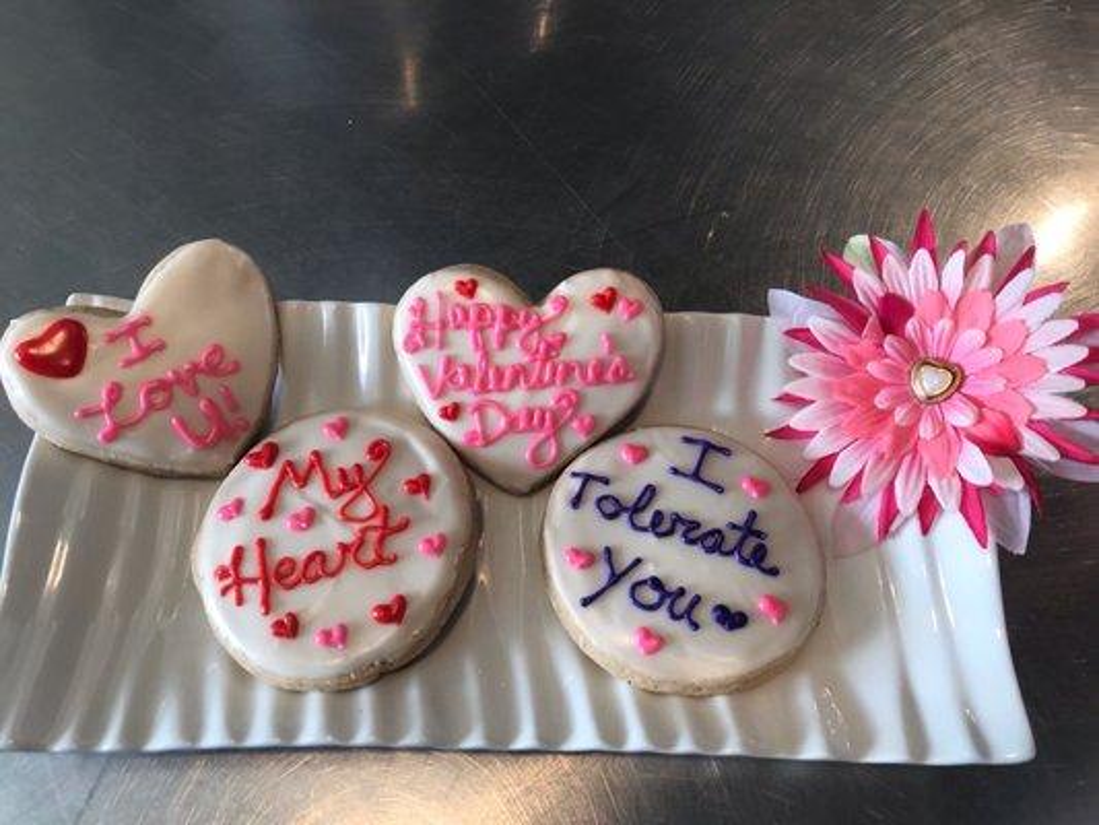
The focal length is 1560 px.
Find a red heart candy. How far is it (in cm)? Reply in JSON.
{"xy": [56, 349], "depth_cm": 45.1}
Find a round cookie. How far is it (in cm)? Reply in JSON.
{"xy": [681, 562], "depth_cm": 44.2}
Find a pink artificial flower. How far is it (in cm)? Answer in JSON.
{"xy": [939, 384], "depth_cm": 43.4}
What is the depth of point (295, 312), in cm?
47.6
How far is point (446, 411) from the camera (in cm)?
45.9
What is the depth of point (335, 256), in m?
0.531
